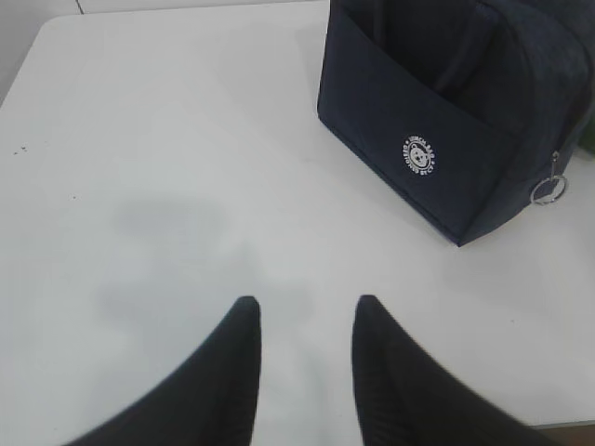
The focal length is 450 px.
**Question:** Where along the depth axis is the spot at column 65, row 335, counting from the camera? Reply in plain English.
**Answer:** Approximately 275 mm.

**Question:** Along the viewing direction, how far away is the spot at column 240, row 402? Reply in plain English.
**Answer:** Close to 91 mm.

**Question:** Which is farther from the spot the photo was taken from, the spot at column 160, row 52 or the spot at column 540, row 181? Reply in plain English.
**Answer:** The spot at column 160, row 52 is farther.

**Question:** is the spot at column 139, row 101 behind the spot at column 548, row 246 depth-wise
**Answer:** Yes

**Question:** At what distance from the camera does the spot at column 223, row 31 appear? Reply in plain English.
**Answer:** I'd say 496 mm.

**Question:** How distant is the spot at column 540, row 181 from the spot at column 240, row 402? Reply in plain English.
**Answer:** ~231 mm

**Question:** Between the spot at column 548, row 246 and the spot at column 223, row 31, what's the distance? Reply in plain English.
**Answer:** That's roughly 380 mm.

